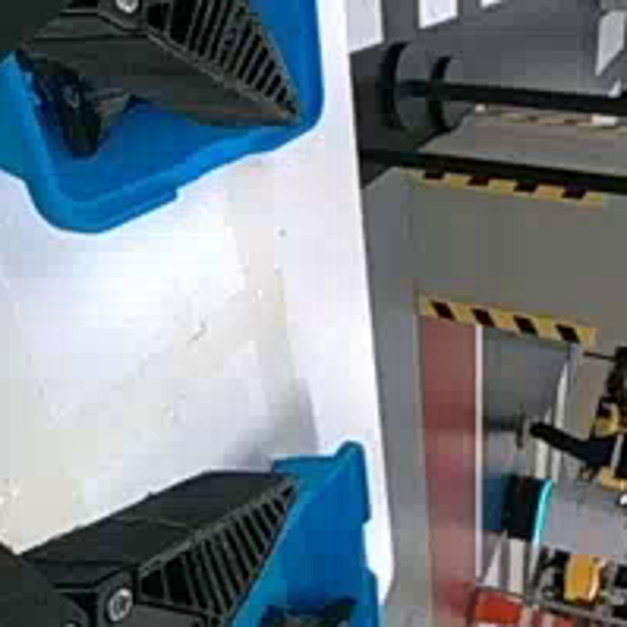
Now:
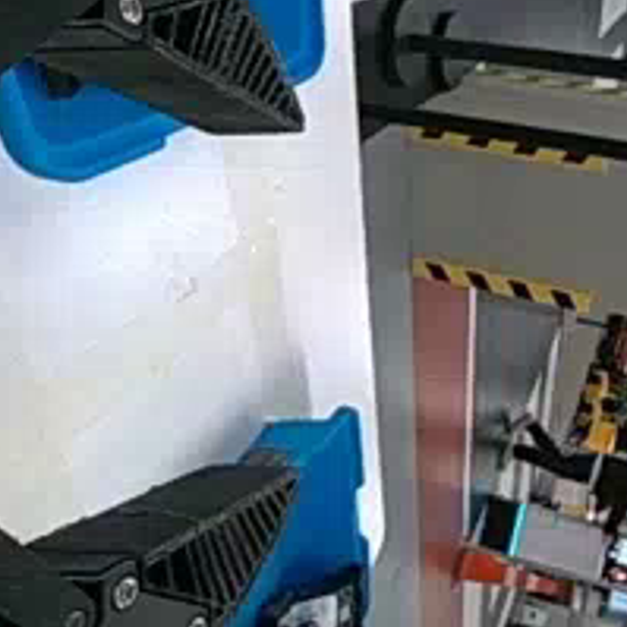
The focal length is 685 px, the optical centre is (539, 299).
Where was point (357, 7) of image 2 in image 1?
[356, 57]
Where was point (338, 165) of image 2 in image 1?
[340, 209]
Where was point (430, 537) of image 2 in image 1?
[441, 576]
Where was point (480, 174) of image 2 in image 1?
[481, 213]
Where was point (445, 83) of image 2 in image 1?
[446, 125]
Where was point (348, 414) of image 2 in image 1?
[353, 449]
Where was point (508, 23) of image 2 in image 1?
[506, 65]
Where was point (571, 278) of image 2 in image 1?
[573, 312]
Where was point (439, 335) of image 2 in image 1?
[446, 373]
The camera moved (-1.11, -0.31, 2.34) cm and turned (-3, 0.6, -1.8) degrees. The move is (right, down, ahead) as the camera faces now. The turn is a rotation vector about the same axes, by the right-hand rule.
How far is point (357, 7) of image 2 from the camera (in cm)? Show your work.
Match in image 1: (356, 57)
Lens distortion: small
With the camera's turn undone = (356, 57) rotated by (3, -0.6, 1.8) degrees = (353, 9)
Shift in x = 353 − 357 = -4 px, too small to triangulate
Depth ≈ 211.4 cm
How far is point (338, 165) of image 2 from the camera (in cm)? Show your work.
Match in image 1: (340, 209)
Lens distortion: small
With the camera's turn undone = (340, 209) rotated by (3, -0.6, 1.8) degrees = (334, 165)
Shift in x = 334 − 338 = -4 px, too small to triangulate
Depth ≈ 67.1 cm
